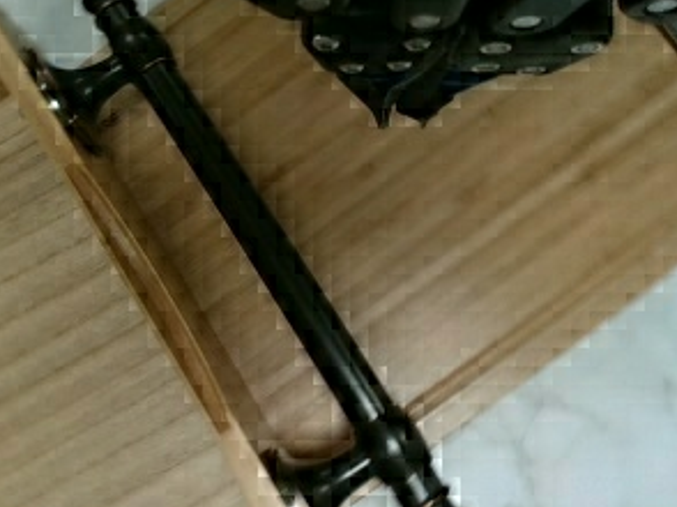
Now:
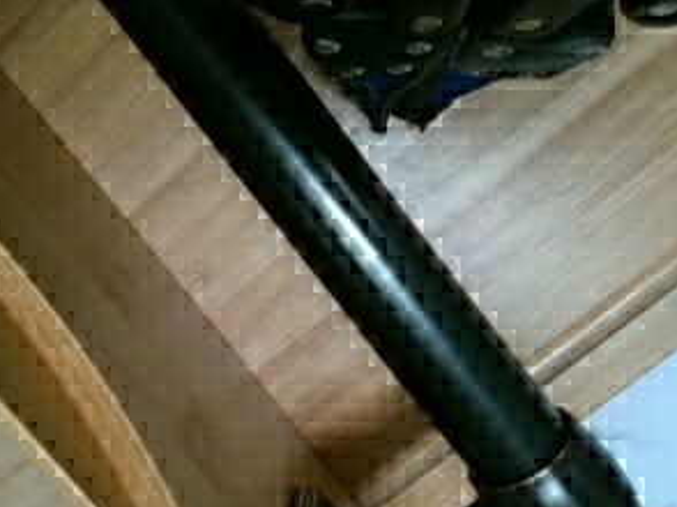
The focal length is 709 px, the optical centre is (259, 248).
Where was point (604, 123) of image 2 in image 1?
[416, 305]
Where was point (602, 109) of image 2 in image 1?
[415, 298]
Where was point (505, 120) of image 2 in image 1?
[369, 299]
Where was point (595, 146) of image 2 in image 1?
[412, 316]
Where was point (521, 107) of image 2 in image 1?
[376, 293]
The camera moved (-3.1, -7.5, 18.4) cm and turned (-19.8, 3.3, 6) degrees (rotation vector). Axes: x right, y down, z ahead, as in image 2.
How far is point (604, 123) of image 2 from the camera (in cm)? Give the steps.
Same point in image 1: (416, 305)
Lens distortion: small
Without the rotation = (416, 305) rotated by (19.8, -3.3, -6) degrees = (370, 41)
Disparity in x = 370 - 604 = -234 px
Pixels from centre = 370 - 259 = 111 px
Depth = (focal length * move right - pixels from centre * move ahead) / disparity = (709 * (-3.1) - 111 * 18.4) / (-234) = (-2197.9 - 2042.4) / (-234) = -4240.3 / (-234) = 18.1 cm
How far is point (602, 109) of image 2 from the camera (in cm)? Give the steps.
Same point in image 1: (415, 298)
Lens distortion: small
Without the rotation = (415, 298) rotated by (19.8, -3.3, -6) degrees = (369, 34)
Disparity in x = 369 - 602 = -233 px
Pixels from centre = 369 - 259 = 110 px
Depth = (focal length * move right - pixels from centre * move ahead) / disparity = (709 * (-3.1) - 110 * 18.4) / (-233) = (-2197.9 - 2024) / (-233) = -4221.9 / (-233) = 18.1 cm
